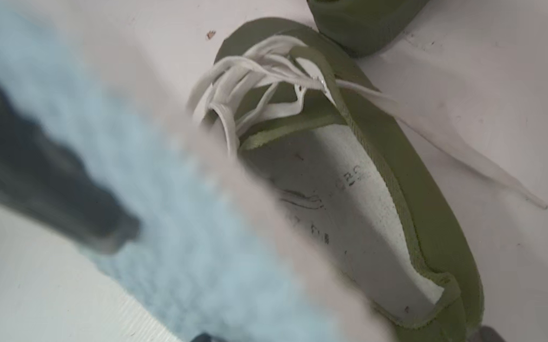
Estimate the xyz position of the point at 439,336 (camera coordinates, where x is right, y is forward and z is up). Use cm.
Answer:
(7.5, 16.4, -6.9)

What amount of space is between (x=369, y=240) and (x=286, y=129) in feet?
0.291

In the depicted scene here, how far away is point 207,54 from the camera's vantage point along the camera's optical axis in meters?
0.342

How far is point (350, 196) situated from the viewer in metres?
0.244

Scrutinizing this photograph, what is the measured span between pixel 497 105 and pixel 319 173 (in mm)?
126

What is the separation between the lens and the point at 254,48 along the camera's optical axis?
0.206m

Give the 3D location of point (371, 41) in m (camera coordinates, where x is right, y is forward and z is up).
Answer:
(0.073, 0.255, 0.089)

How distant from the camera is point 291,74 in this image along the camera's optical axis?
0.598 feet

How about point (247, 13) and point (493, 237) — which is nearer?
point (493, 237)

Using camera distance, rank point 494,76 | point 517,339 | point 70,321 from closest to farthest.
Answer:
point 517,339, point 494,76, point 70,321

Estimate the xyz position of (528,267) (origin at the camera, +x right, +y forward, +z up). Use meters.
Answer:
(0.141, 0.194, -0.049)

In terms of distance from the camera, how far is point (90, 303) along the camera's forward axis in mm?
308

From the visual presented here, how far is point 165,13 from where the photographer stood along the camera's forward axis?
1.261 feet

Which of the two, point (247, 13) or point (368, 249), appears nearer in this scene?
point (368, 249)

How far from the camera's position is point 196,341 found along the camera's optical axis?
92mm

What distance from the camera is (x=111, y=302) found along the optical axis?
30.0 cm

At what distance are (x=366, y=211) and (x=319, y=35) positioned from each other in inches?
4.73

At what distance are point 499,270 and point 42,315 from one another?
0.340 metres

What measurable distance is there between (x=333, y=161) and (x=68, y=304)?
23.8 centimetres

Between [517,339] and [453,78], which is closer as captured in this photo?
[517,339]

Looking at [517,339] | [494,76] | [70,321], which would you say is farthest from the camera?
[70,321]

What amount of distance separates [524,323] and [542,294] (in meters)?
0.018

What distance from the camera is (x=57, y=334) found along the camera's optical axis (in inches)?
12.24
